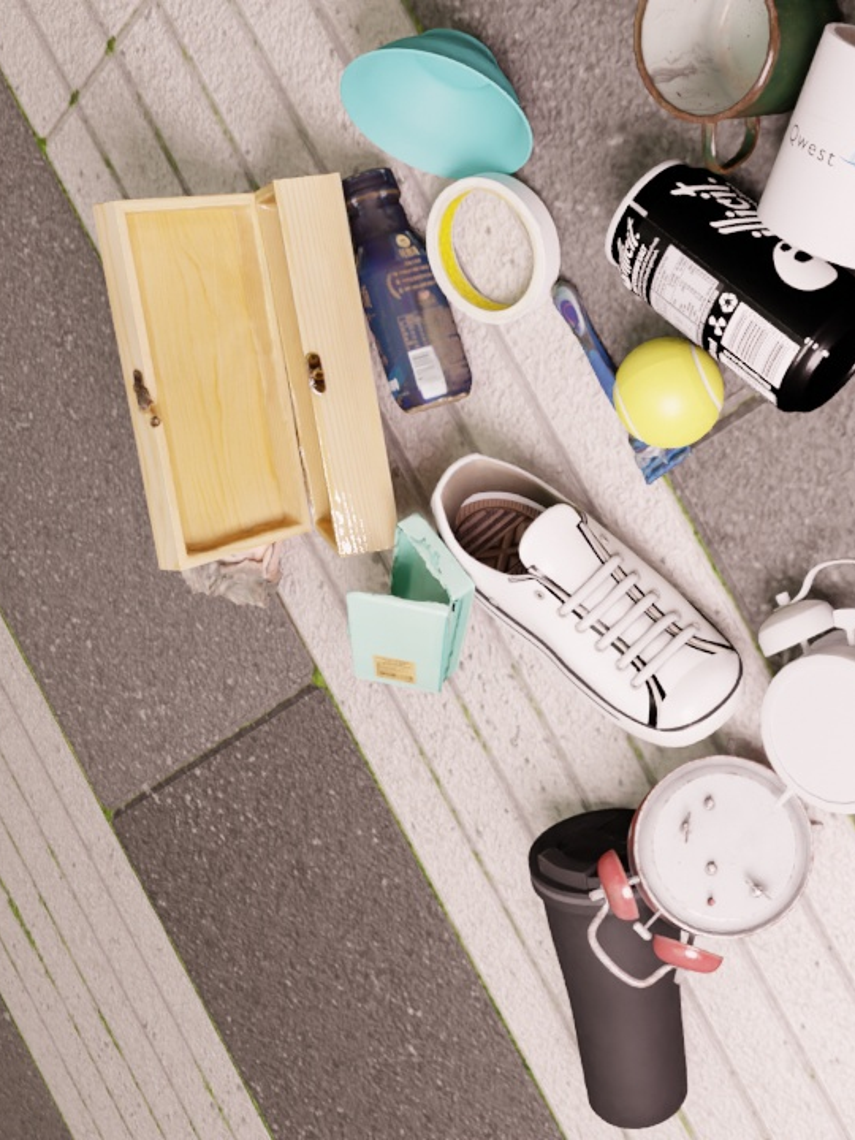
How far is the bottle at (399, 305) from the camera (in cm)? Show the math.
Edges: (362, 170), (438, 403)
Real span ≈ 16.4 cm
Span in pixels = sqrt((438 - 362)^2 + (403 - 170)^2) = 245 px
Focal length ≈ 1450 px
Depth = focal length * real span / span in pixels = 1450 * 16.4 / 245 = 97.1 cm
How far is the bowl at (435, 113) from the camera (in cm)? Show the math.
Edges: (342, 104), (520, 104)
Real span ≈ 11.0 cm
Span in pixels = 520 - 342 = 178 px
Depth = focal length * real span / span in pixels = 1450 * 11.0 / 178 = 89.6 cm
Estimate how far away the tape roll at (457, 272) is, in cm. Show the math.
Edges: (492, 173), (492, 324)
Real span ≈ 9.7 cm
Span in pixels = 324 - 173 = 151 px
Depth = focal length * real span / span in pixels = 1450 * 9.7 / 151 = 93.1 cm
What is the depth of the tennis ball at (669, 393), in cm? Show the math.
Edges: (669, 336), (669, 449)
Real span ≈ 6.7 cm
Span in pixels = 449 - 336 = 113 px
Depth = focal length * real span / span in pixels = 1450 * 6.7 / 113 = 86.0 cm
